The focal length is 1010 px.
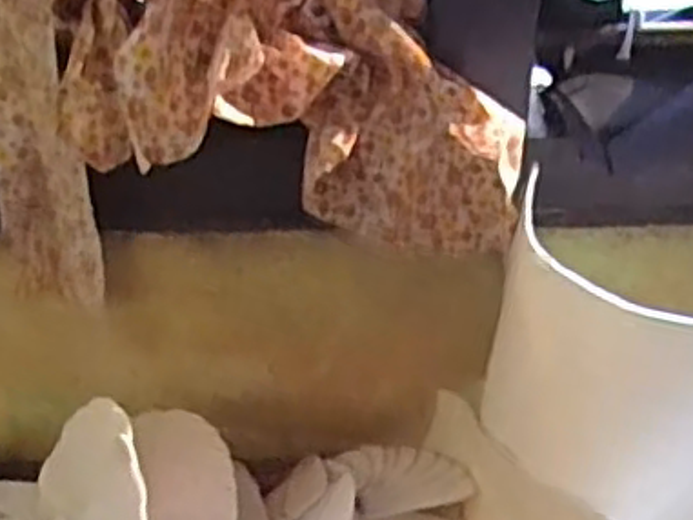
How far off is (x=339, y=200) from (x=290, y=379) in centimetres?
13.8

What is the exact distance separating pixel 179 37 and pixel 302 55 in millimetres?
69

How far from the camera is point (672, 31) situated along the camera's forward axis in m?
0.620

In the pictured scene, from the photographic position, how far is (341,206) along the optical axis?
0.635 m

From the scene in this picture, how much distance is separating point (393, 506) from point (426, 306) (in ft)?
0.433

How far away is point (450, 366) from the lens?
0.688 m

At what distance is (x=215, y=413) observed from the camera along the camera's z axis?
71.9 centimetres

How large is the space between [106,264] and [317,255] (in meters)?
0.134

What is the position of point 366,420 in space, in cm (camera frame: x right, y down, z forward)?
(1.4, 11.4, 71.2)

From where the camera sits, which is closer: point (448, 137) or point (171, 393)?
point (448, 137)

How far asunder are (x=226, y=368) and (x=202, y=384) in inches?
0.90

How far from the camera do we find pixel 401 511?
62.0 centimetres

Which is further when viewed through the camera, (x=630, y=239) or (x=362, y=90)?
(x=630, y=239)

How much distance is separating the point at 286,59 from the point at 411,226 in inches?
6.01

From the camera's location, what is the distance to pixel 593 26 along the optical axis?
61.1cm

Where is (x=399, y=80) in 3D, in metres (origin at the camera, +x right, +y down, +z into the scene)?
(0.030, -0.103, 0.589)

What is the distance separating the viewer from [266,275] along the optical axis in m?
0.653

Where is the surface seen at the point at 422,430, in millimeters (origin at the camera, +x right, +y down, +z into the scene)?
(52, 118, 704)

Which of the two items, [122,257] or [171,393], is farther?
[171,393]

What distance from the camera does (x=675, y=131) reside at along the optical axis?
0.632 meters

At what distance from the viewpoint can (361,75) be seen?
592 millimetres
